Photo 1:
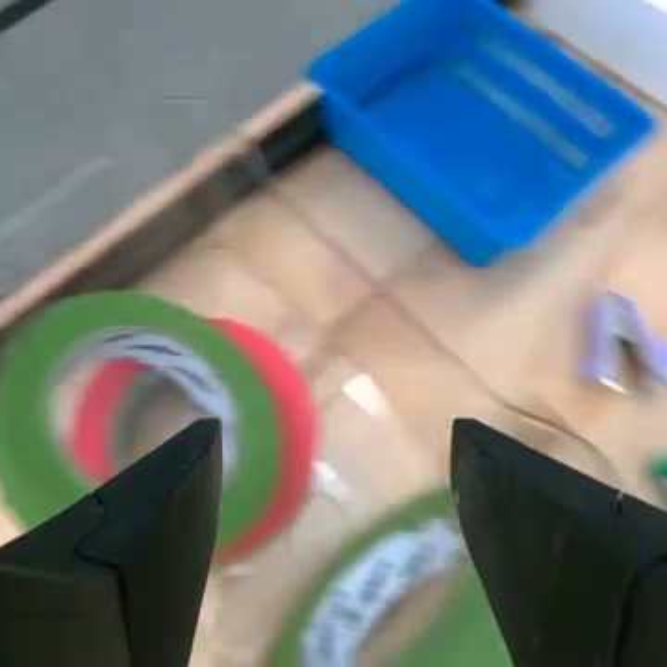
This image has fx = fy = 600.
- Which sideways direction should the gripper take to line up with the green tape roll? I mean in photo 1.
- Left
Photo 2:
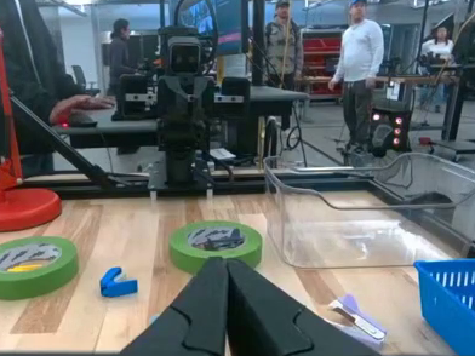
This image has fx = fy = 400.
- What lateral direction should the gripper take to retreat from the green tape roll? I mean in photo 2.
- Right
